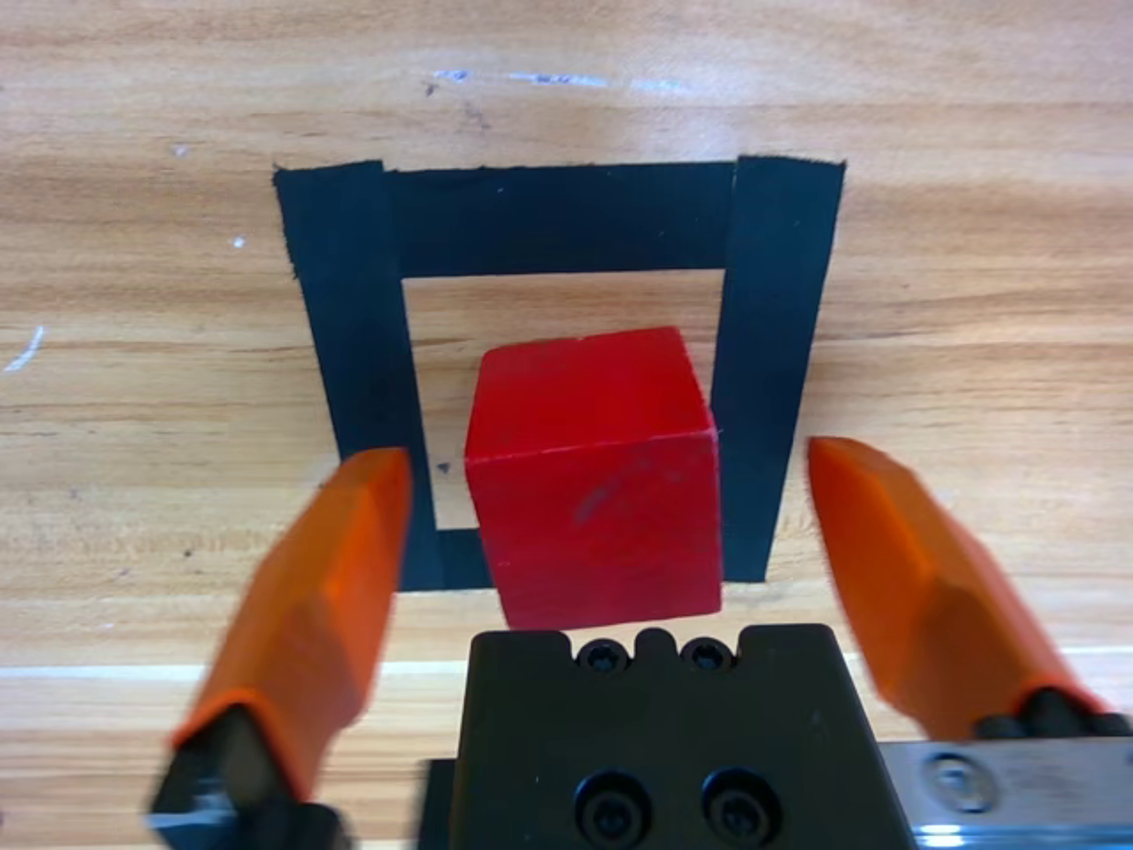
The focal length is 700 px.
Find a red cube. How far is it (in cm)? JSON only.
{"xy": [592, 464], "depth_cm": 10.6}
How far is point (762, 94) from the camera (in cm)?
11.8
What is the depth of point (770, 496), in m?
0.163
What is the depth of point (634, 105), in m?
0.119
